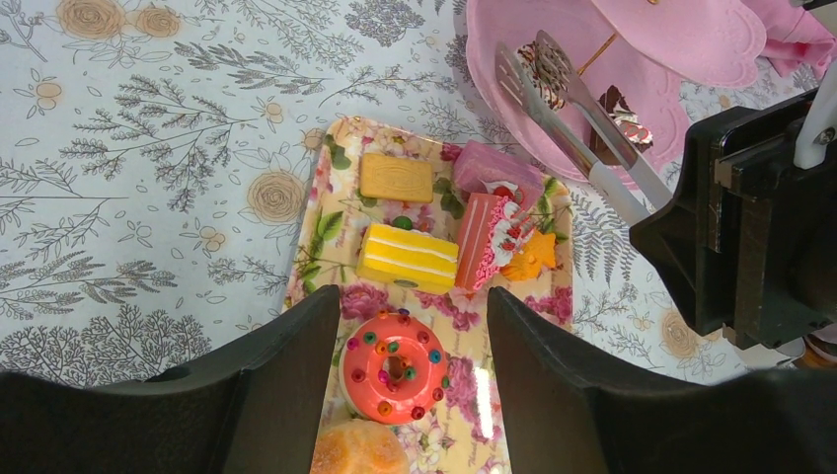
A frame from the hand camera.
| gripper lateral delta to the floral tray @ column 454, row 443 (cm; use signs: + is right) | +2.5 |
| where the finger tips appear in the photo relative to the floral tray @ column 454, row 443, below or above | above |
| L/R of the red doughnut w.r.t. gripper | left |
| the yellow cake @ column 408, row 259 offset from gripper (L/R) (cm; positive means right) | -0.6 |
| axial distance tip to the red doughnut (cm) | 2.2 |
